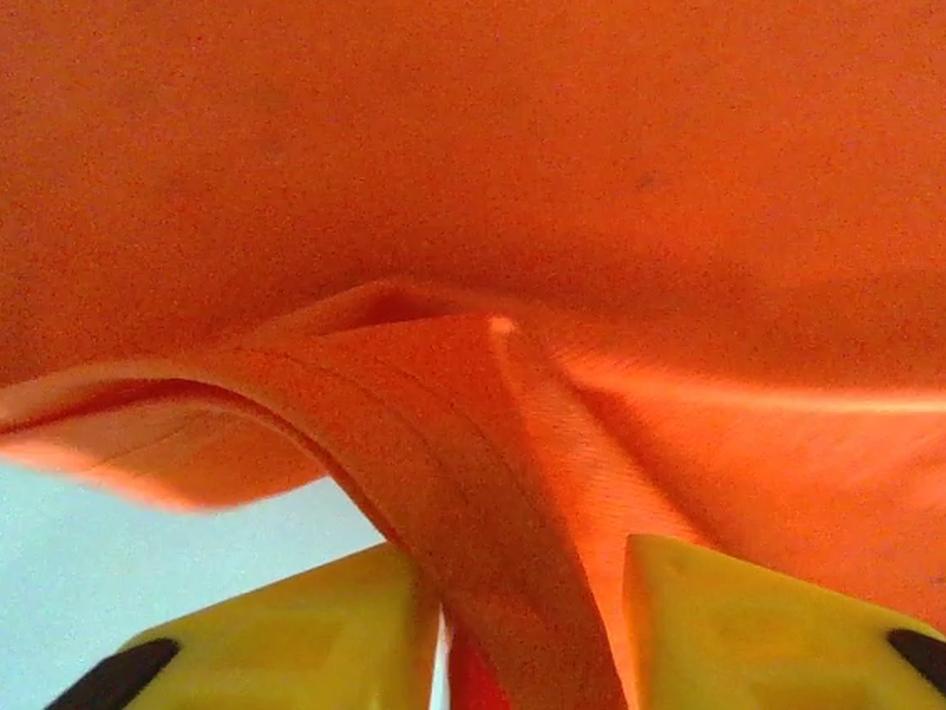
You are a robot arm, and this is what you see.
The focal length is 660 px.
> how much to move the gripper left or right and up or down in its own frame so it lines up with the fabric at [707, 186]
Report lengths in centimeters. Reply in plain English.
To center the fabric at [707, 186] on the tool axis, the gripper moves 3.6 centimeters right and 3.9 centimeters up.
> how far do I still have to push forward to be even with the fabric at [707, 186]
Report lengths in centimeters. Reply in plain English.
The approach-axis offset between the TCP and the fabric at [707, 186] is 6.3 centimeters.
